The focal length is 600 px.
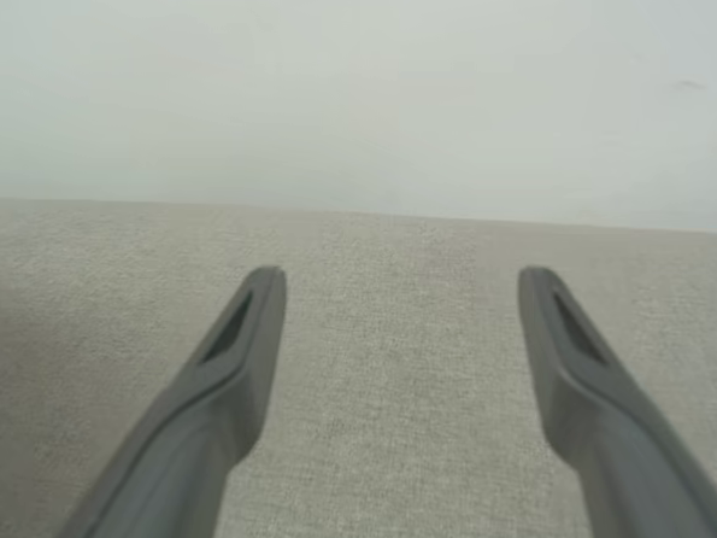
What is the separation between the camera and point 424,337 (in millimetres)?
305

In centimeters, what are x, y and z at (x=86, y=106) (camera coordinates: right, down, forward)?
(-29.2, -17.5, 64.4)

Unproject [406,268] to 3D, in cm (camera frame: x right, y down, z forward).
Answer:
(3.1, -0.1, 36.7)

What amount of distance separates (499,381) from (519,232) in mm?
173

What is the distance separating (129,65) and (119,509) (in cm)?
62.7

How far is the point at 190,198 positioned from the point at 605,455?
2.124ft

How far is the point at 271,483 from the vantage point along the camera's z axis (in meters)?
0.234

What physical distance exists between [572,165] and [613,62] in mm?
102

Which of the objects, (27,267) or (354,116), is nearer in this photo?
(27,267)

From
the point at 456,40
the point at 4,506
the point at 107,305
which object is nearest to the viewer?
the point at 4,506

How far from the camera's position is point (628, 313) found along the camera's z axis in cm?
31.5

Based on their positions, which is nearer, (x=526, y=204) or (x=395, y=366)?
(x=395, y=366)

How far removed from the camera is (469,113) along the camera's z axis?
55.6 cm

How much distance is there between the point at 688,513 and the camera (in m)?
0.061

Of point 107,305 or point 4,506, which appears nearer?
point 4,506

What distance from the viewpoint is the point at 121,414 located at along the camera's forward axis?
10.66 inches

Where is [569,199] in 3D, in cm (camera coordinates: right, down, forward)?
(21.2, -7.0, 57.4)

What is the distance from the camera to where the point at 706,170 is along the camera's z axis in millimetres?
531

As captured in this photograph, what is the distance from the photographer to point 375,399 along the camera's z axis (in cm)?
26.8

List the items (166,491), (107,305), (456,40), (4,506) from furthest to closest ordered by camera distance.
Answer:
(456,40) > (107,305) > (4,506) > (166,491)

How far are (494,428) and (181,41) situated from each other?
0.504 metres

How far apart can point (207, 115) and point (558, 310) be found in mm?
580

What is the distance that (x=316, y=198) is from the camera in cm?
63.5
